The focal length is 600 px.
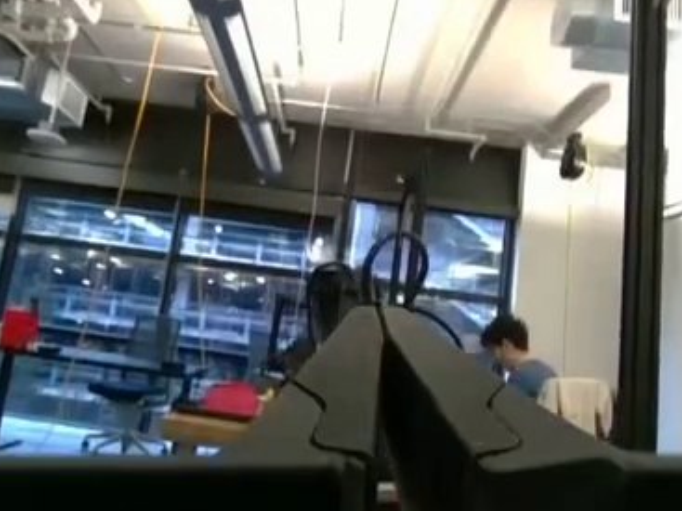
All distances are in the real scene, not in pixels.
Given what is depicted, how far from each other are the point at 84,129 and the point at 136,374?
2.12 meters

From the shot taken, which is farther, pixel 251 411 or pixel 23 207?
pixel 23 207

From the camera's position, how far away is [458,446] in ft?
0.21

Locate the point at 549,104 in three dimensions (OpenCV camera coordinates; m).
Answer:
(1.477, -1.070, 4.252)

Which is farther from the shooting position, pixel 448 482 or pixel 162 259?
pixel 162 259

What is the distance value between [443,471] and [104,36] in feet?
15.30

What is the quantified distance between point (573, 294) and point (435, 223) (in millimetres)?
1187

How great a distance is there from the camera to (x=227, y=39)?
10.086 feet

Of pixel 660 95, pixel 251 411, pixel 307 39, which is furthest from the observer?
pixel 307 39

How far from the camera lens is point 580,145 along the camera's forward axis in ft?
14.48

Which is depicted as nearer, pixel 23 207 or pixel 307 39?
pixel 307 39

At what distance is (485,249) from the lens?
4.91 metres

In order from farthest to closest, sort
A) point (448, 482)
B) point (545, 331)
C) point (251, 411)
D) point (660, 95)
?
point (545, 331)
point (251, 411)
point (660, 95)
point (448, 482)

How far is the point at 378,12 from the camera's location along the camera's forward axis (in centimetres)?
349.9

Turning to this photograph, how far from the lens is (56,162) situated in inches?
194.64

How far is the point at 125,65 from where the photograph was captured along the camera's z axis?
4.52 m

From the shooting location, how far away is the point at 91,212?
16.067ft

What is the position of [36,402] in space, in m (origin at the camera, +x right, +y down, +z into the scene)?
(-2.303, 1.108, 4.534)

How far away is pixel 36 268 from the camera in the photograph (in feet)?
15.79

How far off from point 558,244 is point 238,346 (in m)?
2.59

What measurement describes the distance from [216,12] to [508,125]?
260.4 centimetres

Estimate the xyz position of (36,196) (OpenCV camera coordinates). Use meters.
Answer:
(-2.528, -0.494, 4.920)

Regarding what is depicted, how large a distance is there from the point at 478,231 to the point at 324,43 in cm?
201.3
